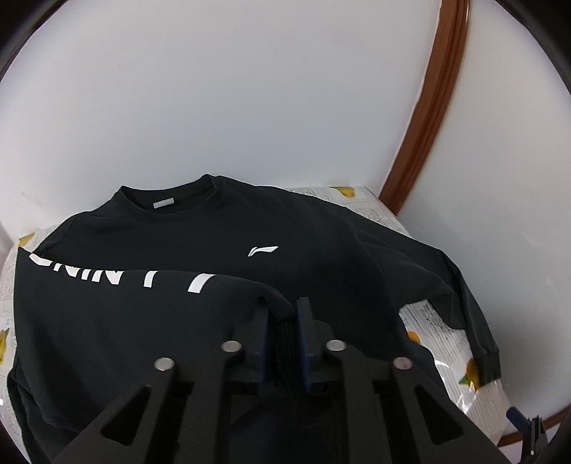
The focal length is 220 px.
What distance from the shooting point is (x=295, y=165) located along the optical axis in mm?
438

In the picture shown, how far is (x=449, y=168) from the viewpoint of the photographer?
372 mm

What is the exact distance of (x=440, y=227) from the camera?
0.43 m

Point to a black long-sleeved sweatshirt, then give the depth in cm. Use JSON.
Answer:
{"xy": [200, 257], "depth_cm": 25.8}

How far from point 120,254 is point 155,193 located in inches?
4.85

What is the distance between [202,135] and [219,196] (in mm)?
113

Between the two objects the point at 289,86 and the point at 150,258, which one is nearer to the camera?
the point at 150,258

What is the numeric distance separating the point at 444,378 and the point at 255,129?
496 millimetres

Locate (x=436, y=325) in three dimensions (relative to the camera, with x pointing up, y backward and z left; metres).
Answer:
(-0.120, -0.263, -0.238)

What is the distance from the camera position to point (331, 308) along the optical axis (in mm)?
240

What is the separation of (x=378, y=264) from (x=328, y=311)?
3.67 inches

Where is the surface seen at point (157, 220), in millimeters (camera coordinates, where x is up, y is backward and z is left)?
(39, -282, 180)

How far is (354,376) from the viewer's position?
6.3 centimetres

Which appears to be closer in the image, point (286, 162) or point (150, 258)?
point (150, 258)

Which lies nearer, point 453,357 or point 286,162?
point 453,357

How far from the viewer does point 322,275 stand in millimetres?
269

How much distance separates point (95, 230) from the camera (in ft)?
0.79

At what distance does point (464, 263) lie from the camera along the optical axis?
37.5cm
